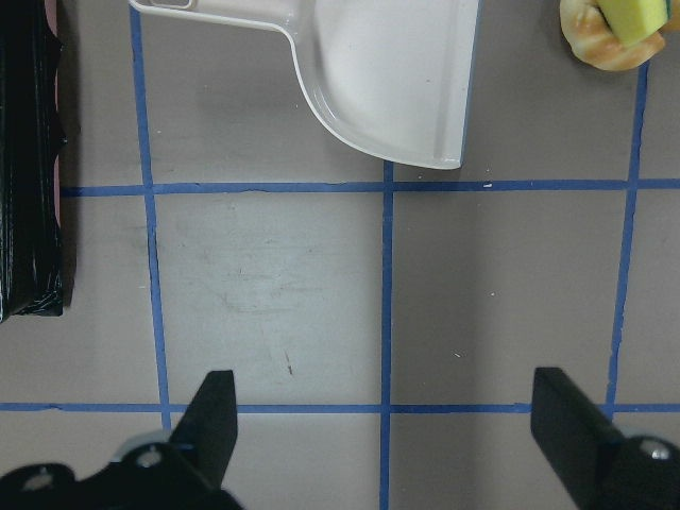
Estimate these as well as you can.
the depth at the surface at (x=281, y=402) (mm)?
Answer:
535 mm
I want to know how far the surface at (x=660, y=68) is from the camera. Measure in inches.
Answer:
18.4 in
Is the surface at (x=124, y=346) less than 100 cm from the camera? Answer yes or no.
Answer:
yes
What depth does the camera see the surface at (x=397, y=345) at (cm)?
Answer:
52.0 cm
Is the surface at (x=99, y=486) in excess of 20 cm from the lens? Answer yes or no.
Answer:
no
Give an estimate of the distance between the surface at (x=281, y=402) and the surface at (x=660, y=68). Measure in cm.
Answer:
50.2 cm
